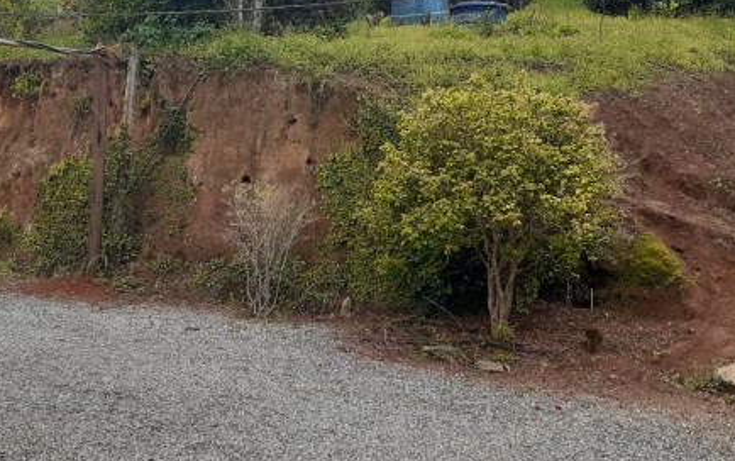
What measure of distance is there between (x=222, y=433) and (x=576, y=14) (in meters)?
15.6

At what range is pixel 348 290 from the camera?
1250 centimetres

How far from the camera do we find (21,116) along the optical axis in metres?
17.5

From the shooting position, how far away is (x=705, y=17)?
19880 millimetres

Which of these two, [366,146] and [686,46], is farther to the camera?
[686,46]

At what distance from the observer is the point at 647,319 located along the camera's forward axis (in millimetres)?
10773

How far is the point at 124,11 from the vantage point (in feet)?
61.6

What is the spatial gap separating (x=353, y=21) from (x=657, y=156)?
28.3ft

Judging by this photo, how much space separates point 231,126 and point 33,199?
4.36 m

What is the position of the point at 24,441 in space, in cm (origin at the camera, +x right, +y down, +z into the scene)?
(-264, 162, 658)

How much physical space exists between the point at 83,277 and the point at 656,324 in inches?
357

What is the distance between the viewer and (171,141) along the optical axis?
1543 cm

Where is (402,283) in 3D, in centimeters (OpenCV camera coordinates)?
(45, 70, 1174)

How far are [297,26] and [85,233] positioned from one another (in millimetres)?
7199

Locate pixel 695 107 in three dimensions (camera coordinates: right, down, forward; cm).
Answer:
(524, -199, 1427)

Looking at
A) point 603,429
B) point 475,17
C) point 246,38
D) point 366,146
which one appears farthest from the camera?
point 475,17

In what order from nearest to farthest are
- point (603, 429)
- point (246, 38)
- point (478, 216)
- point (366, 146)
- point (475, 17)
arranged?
point (603, 429) < point (478, 216) < point (366, 146) < point (246, 38) < point (475, 17)

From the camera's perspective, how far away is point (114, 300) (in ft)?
44.1

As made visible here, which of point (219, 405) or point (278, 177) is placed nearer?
point (219, 405)

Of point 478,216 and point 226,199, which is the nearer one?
point 478,216

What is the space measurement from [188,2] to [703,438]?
1524cm

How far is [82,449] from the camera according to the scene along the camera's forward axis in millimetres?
6439

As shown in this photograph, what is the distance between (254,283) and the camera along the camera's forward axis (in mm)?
12873
